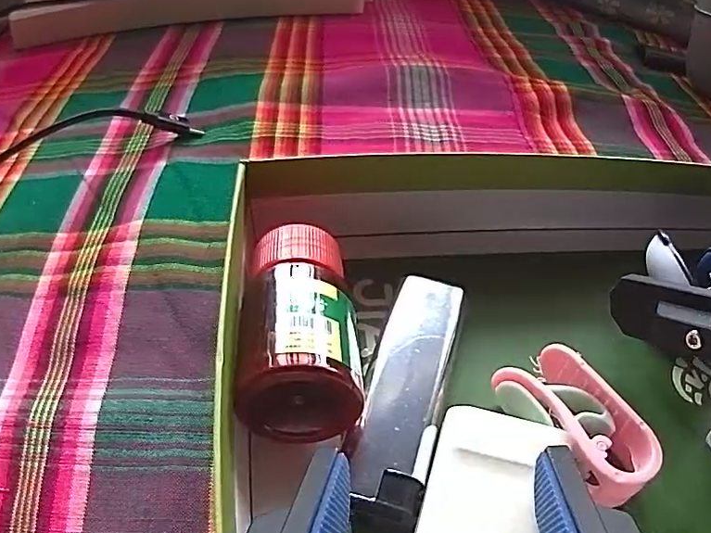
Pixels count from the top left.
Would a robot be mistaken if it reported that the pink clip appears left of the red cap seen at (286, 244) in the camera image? Yes.
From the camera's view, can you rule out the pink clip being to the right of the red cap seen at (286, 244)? No.
